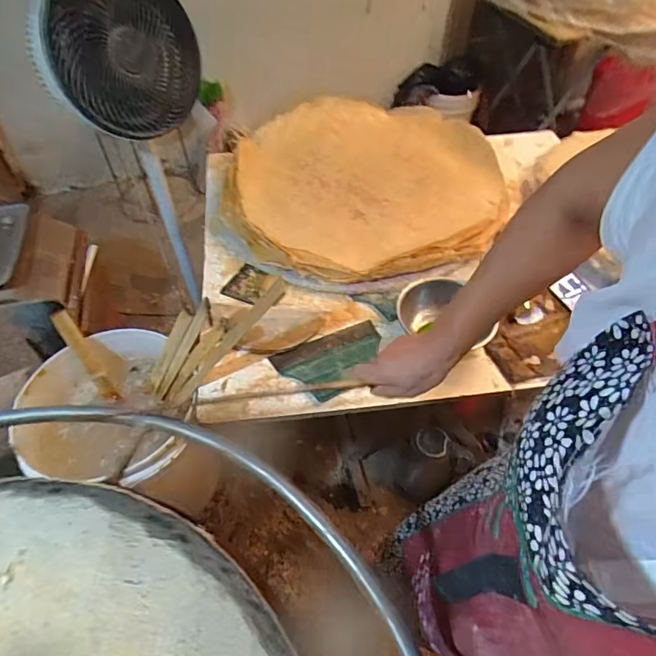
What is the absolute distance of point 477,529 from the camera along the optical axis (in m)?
0.486

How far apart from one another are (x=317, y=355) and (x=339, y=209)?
378mm

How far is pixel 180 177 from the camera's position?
7.379ft

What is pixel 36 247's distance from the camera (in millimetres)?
1203

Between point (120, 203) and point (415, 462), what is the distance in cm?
172.9

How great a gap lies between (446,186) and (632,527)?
91.8 centimetres

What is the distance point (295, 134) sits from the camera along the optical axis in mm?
1158

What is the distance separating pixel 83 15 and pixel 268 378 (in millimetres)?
680

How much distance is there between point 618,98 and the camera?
1.958 meters

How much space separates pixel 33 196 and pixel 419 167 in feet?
6.530

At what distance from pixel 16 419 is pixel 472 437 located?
1147 mm

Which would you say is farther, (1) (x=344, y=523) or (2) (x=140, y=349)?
(1) (x=344, y=523)

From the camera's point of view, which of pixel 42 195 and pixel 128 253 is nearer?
pixel 128 253

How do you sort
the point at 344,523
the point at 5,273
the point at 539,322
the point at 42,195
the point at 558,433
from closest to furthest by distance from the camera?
the point at 558,433 → the point at 539,322 → the point at 5,273 → the point at 344,523 → the point at 42,195

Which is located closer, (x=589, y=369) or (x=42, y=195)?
(x=589, y=369)

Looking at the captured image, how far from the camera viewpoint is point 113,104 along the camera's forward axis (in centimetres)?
86.1

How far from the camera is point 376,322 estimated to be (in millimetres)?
845

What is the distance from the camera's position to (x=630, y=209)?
0.283 metres

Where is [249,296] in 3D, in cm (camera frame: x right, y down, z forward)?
(-15.0, -6.0, 89.2)

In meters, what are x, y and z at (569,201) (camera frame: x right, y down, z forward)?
(0.213, -0.111, 0.411)

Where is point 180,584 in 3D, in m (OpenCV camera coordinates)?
(-0.131, 0.228, 0.414)

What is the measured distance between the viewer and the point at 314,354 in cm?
79.3

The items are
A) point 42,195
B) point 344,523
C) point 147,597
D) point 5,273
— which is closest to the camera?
point 147,597
